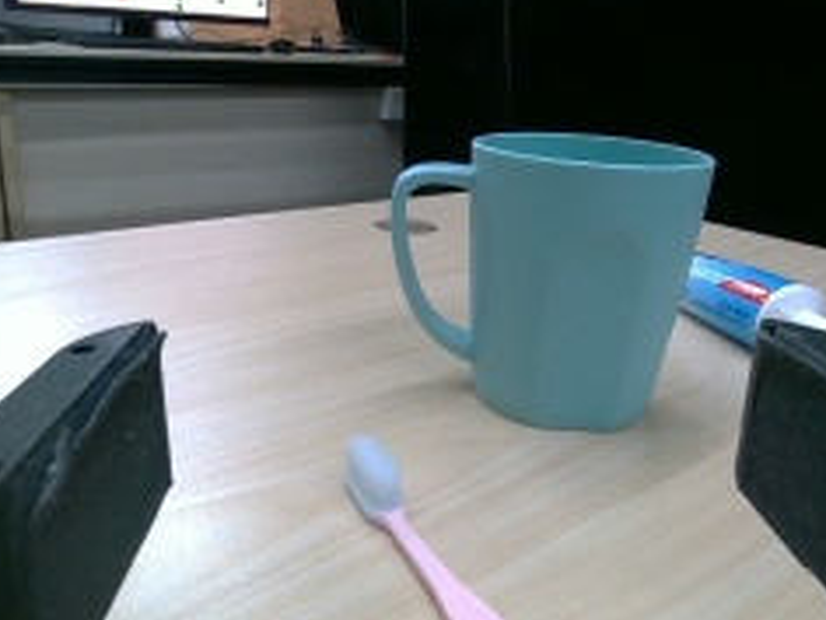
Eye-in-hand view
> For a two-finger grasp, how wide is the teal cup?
0.108 metres
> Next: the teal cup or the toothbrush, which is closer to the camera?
the toothbrush
